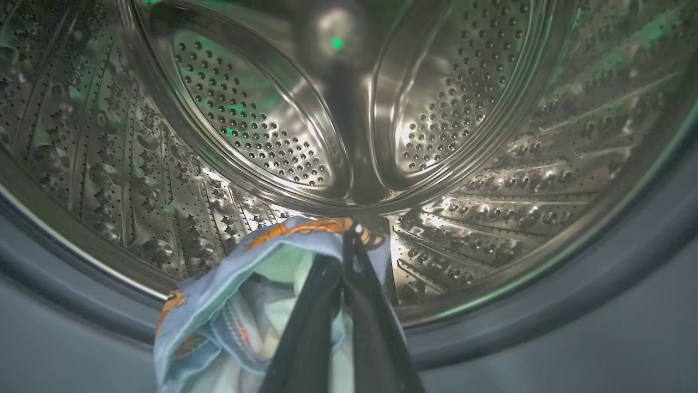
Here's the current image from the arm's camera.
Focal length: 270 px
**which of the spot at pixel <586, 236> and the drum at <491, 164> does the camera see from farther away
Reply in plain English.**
It's the drum at <491, 164>.

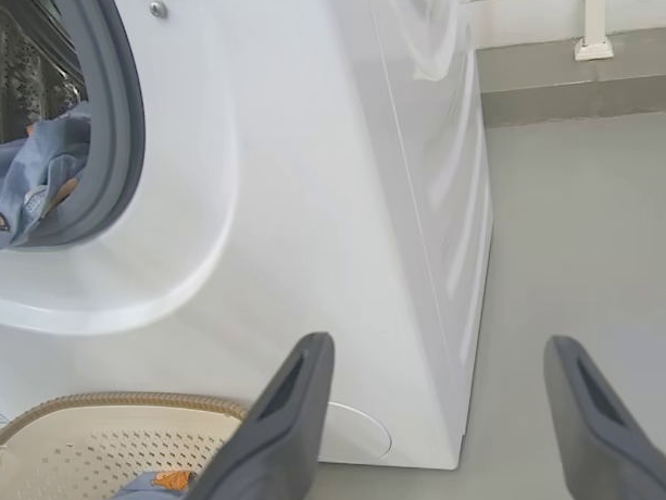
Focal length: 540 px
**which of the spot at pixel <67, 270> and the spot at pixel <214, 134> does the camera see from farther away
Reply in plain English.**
It's the spot at pixel <67, 270>.

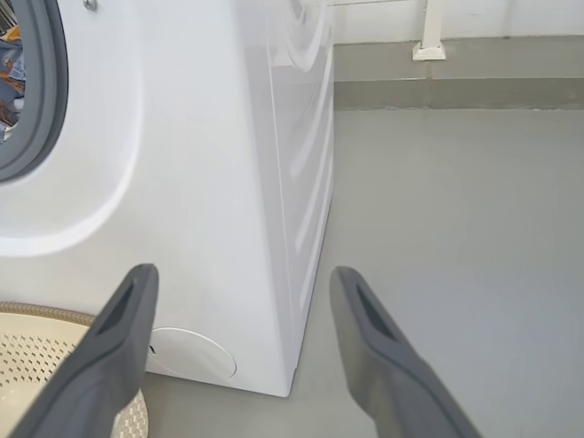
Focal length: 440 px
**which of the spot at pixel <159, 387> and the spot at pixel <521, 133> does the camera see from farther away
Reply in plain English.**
It's the spot at pixel <521, 133>.

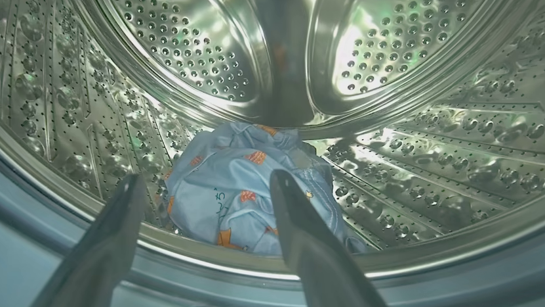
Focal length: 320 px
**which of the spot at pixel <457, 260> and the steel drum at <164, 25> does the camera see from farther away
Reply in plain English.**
It's the steel drum at <164, 25>.

